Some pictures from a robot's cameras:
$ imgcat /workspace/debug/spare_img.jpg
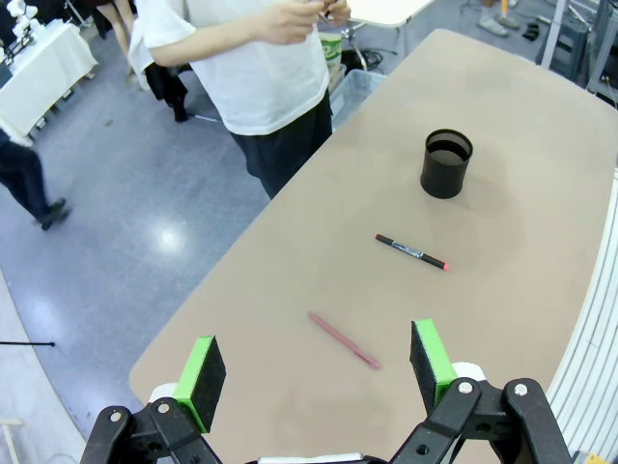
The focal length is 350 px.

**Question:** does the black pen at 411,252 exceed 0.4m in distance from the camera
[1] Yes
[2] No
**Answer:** 1

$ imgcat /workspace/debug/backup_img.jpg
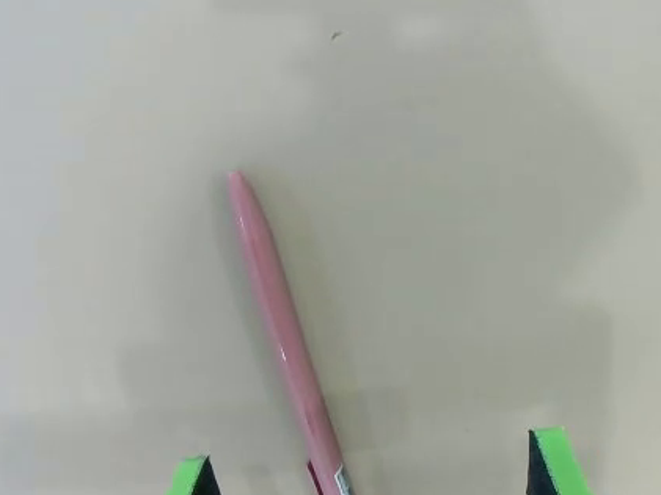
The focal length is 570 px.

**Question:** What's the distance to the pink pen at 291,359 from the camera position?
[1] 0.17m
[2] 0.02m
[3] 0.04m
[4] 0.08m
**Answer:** 1

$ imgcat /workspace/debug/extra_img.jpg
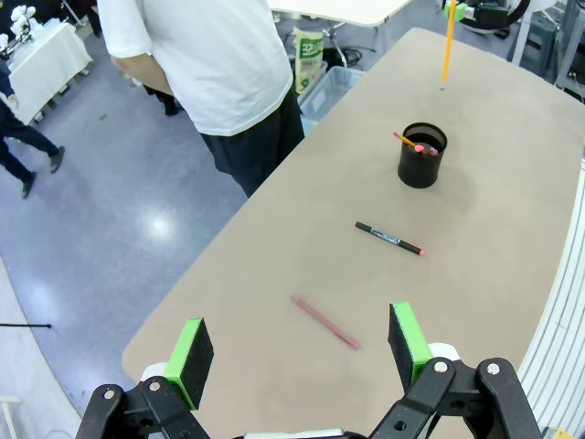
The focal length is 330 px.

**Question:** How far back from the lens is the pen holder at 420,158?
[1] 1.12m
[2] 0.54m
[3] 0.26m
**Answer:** 2

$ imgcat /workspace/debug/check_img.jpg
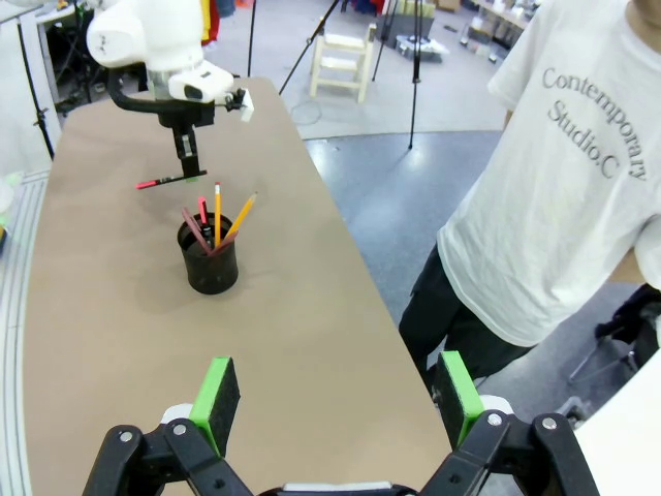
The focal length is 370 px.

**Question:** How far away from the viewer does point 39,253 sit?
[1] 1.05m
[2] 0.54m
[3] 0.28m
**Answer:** 2

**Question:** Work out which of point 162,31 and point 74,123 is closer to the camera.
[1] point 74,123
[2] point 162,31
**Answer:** 2

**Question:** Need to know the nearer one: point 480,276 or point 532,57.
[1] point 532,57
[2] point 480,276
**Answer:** 1

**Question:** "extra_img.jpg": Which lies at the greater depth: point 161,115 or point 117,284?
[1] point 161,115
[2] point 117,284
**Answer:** 1

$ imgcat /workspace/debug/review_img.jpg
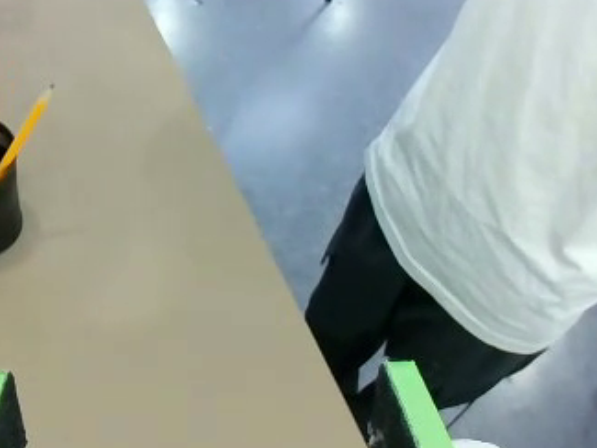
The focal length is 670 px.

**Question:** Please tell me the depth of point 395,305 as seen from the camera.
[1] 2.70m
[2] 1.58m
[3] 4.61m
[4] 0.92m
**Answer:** 4

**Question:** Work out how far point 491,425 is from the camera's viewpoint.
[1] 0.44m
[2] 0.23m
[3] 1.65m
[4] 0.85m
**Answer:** 3

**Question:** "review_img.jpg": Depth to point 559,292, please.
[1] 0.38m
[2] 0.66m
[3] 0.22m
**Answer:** 2

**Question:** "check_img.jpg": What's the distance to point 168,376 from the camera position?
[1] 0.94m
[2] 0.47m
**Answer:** 2

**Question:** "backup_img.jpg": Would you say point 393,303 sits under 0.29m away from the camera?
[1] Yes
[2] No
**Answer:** 1

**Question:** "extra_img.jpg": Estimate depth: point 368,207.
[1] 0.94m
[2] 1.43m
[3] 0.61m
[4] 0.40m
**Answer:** 3

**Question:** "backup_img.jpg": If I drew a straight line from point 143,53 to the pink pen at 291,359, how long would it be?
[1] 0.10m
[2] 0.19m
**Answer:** 1

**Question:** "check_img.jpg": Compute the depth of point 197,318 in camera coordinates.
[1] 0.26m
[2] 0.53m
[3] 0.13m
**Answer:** 2

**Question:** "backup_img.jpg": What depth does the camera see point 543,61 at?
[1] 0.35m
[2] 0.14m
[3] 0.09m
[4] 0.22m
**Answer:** 2

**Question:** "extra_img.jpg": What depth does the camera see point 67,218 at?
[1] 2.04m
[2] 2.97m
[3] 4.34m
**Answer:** 1

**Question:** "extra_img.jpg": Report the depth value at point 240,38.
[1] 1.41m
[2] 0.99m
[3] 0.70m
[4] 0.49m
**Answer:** 3

